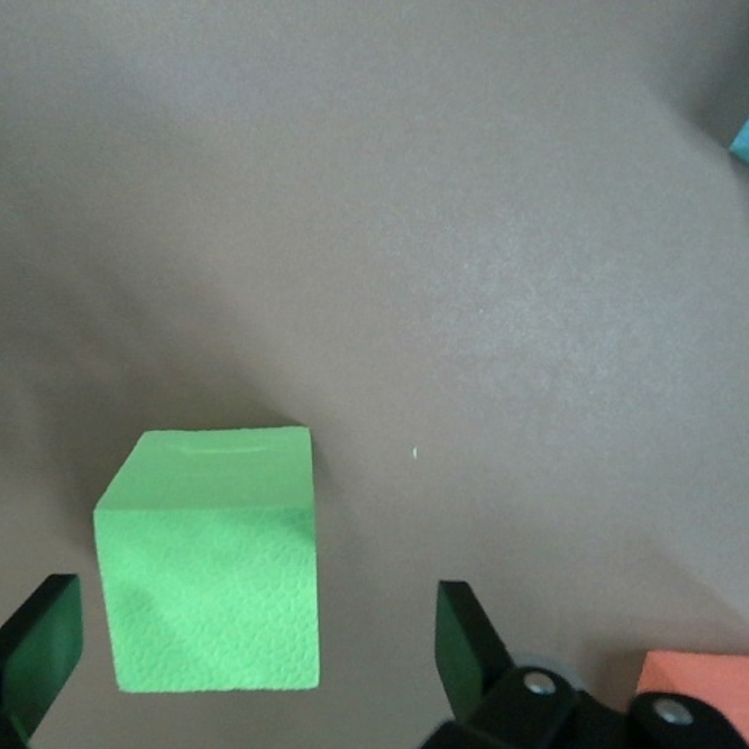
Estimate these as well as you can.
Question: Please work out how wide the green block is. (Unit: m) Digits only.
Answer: 0.057

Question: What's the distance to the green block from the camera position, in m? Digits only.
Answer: 0.157

